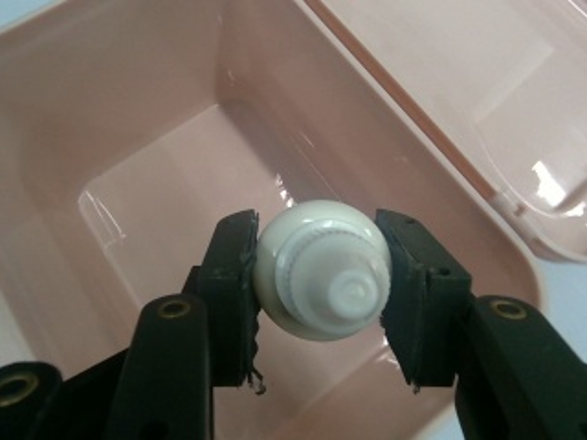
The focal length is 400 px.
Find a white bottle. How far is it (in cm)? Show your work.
Position in the image: (321, 270)
Opposite edges: (321, 200), (321, 340)
Apparent size = 340 - 200 = 140 px
Physical size ~ 3.0 cm
Depth = focal length * physical size / apparent size = 400 * 3.0 / 140 = 8.6 cm
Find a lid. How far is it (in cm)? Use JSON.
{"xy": [527, 79], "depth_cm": 20.2}
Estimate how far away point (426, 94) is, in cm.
19.1
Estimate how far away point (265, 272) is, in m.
0.085
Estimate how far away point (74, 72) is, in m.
0.198
